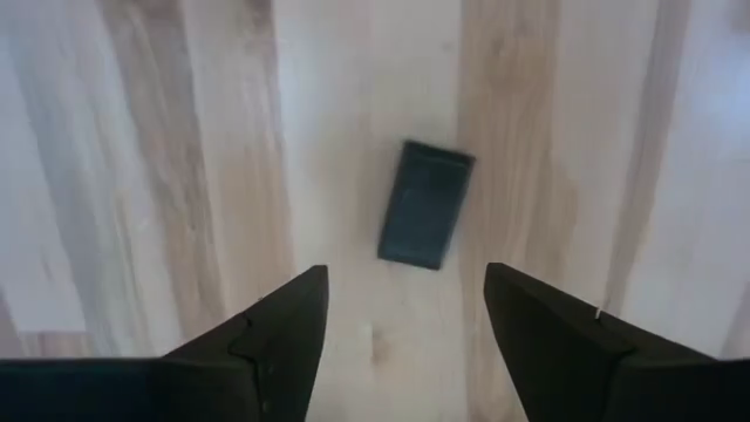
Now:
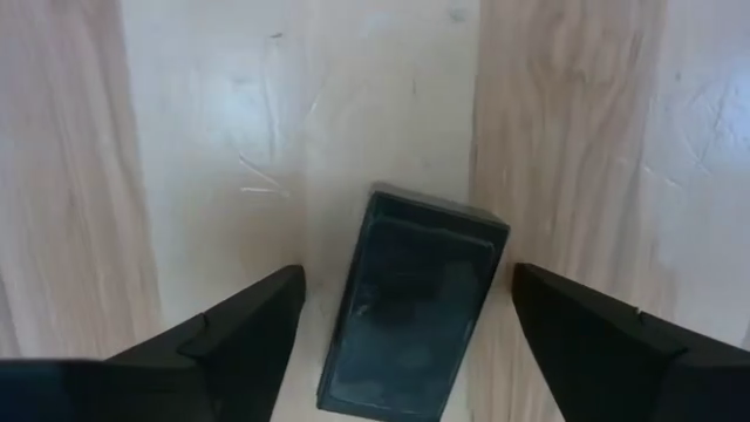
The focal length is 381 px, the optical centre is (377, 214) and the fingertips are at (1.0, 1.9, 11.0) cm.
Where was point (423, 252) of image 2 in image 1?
[431, 169]
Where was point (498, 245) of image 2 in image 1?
[469, 165]
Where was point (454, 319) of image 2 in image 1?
[447, 205]
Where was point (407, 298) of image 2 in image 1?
[424, 194]
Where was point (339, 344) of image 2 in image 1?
[389, 221]
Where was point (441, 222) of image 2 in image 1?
[440, 154]
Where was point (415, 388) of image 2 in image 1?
[427, 244]
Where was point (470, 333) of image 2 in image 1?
[456, 215]
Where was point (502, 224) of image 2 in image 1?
[472, 156]
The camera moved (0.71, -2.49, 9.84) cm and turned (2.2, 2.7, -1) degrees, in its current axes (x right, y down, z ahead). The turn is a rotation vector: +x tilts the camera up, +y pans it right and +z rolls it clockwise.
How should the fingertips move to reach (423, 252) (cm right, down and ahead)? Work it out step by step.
Same point in image 1: (431, 169)
Lens distortion: small
Corrected for the turn = (431, 169) rotated by (-2.2, -2.7, 1) degrees = (413, 185)
Parallax in y = 185 - 252 = -67 px
Pixels from centre = 185 - 214 = -29 px
Depth = (focal length * move down - pixels from centre * move ahead) / parallax = (381 * (-2.49) - (-29) * 9.84) / (-67) = (-948.69 - (-285.36)) / (-67) = -663.33 / (-67) = 9.9 cm
Right of the camera = (x - centre x) * depth / focal length = (423 - 377) * 9.9 / 381 = 1.2 cm
Down from the camera = (y - centre y) * depth / focal length = (252 - 214) * 9.9 / 381 = 1.0 cm
From the fingertips = (right, down, depth) - fingertips = (1.2, 1.0, 9.9) - (1.0, 1.9, 11.0) = (0.2, -0.9, -1.1) cm
Between the fingers? maybe
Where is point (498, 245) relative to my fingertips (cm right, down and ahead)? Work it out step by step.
Same point in image 1: (469, 165)
Lens distortion: small
Corrected for the turn = (469, 165) rotated by (-2.2, -2.7, 1) degrees = (451, 182)
Parallax in y = 182 - 245 = -63 px
Pixels from centre = 182 - 214 = -32 px
Depth = (focal length * move down - pixels from centre * move ahead) / parallax = (381 * (-2.49) - (-32) * 9.84) / (-63) = (-948.69 - (-314.88)) / (-63) = -633.81 / (-63) = 10.1 cm
Right of the camera = (x - centre x) * depth / focal length = (498 - 377) * 10.1 / 381 = 3.2 cm
Down from the camera = (y - centre y) * depth / focal length = (245 - 214) * 10.1 / 381 = 0.8 cm
From the fingertips = (right, down, depth) - fingertips = (3.2, 0.8, 10.1) - (1.0, 1.9, 11.0) = (2.2, -1.1, -0.9) cm
Between the fingers? maybe
